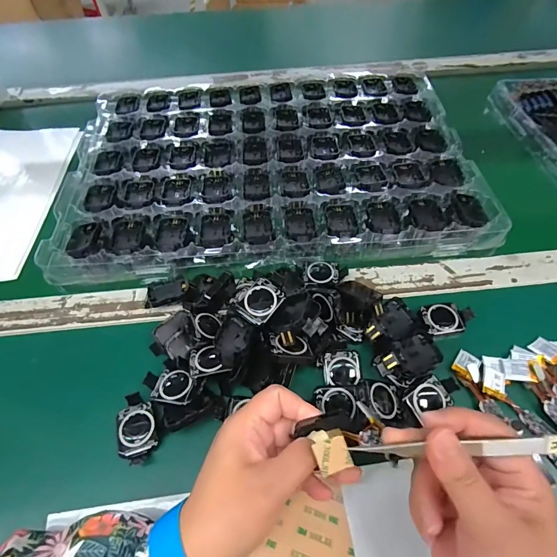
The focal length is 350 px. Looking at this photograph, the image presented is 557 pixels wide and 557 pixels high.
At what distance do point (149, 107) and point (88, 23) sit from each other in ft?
3.79

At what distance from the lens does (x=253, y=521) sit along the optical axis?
197mm

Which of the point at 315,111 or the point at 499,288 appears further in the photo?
the point at 315,111

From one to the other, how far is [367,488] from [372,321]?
0.439 feet

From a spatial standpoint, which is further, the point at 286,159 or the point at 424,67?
the point at 424,67

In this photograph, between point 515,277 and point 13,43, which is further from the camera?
point 13,43

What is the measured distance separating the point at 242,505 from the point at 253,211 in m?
0.29

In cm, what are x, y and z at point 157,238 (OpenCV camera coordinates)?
(-13.1, -4.3, 38.0)

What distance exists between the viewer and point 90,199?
1.381 feet

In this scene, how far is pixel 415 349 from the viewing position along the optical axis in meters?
0.31

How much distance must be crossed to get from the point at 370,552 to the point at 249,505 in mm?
118

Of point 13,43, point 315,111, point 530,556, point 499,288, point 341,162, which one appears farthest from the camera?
point 13,43

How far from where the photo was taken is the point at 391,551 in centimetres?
24.9

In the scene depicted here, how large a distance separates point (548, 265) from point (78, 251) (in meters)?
0.51

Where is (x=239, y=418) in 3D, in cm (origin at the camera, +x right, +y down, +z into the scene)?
(-2.6, 9.3, 23.4)

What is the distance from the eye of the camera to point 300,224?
387mm

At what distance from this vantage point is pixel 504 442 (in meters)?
0.20

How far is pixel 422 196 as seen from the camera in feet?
1.31

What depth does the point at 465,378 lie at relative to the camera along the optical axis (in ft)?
1.02

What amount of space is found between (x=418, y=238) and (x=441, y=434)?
23.0 centimetres

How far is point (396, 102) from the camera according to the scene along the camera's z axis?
1.681 feet

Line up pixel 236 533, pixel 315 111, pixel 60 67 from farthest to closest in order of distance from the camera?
pixel 60 67 > pixel 315 111 > pixel 236 533

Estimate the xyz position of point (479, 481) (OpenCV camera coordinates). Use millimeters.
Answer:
(104, 105, 182)
